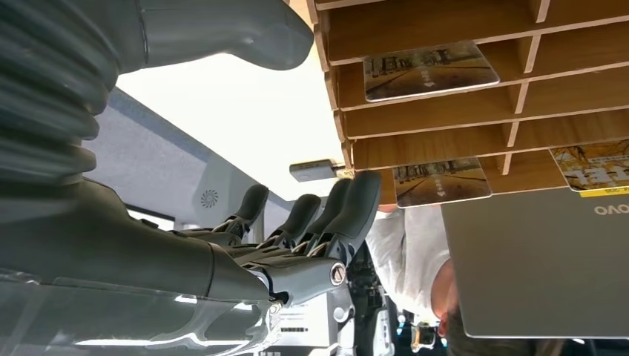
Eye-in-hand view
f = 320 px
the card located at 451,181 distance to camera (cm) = 20
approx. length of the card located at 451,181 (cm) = 5
